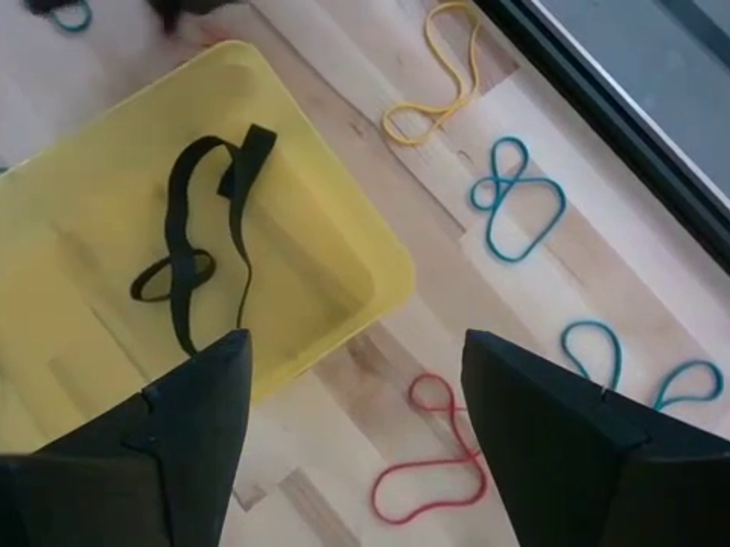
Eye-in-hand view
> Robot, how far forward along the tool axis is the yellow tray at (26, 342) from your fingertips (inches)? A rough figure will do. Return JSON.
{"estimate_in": 7}
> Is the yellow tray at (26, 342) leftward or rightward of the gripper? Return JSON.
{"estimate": "left"}
